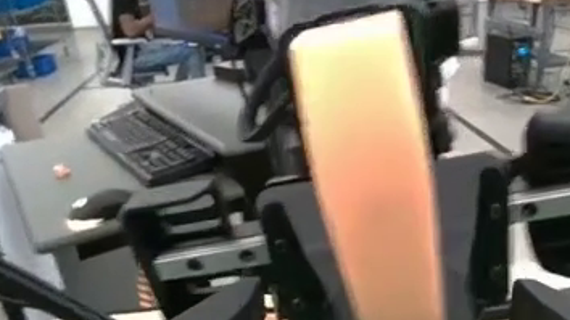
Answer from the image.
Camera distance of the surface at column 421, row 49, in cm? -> around 18 cm
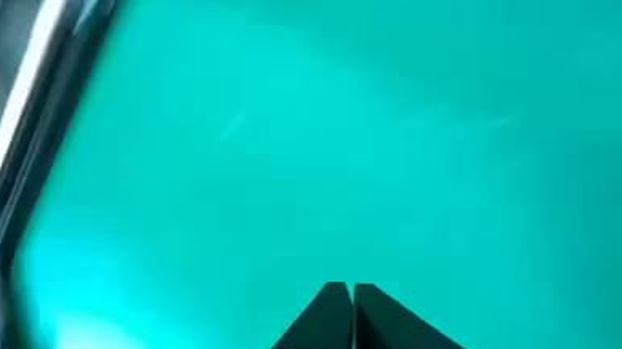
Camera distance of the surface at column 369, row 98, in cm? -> around 22 cm
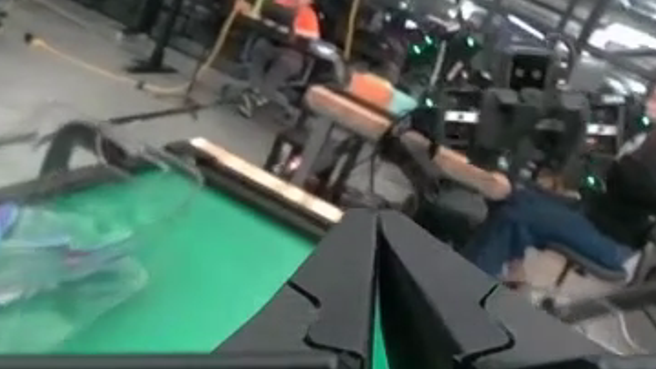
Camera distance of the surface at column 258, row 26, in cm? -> around 434 cm
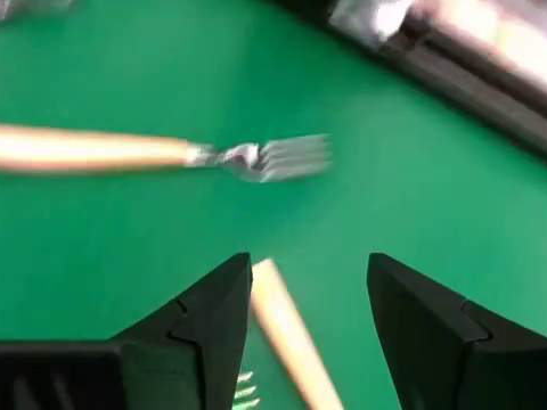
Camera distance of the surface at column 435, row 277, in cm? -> around 26 cm
